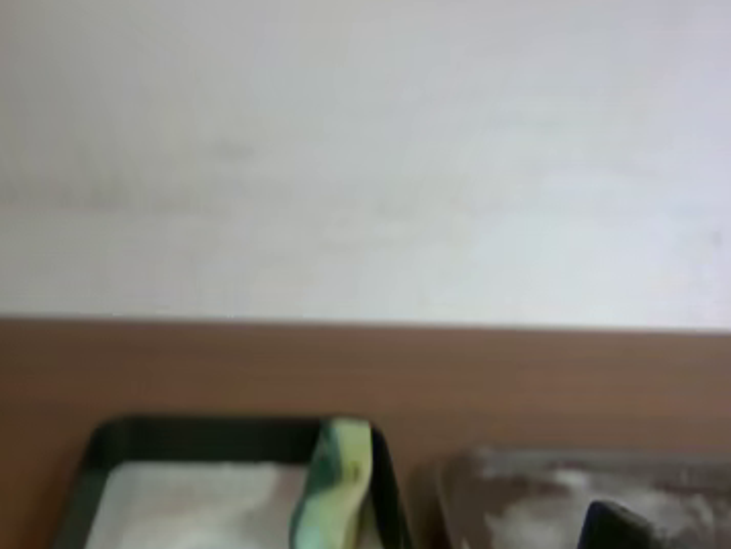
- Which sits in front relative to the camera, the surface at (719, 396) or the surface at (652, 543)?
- the surface at (652, 543)
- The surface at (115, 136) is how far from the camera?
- 0.568 meters
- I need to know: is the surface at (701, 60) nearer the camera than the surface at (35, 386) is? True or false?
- false
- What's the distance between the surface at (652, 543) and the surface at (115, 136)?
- 0.569 meters
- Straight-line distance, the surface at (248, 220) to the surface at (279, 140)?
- 0.079 meters
